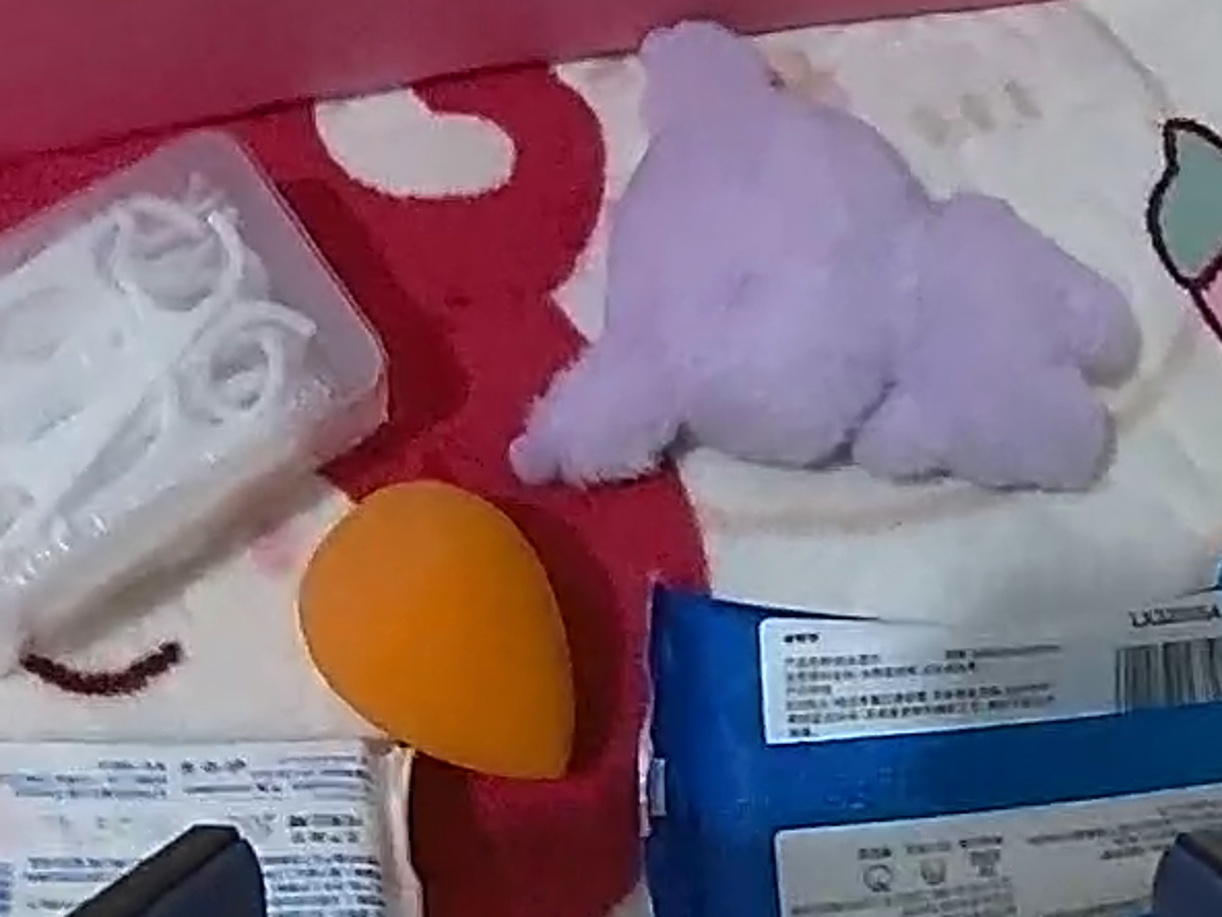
The orange sponge is the target; the vertical direction the blue wipes pack needs to travel in the image is up.
In the frame, the orange sponge relative to the blue wipes pack is on the left.
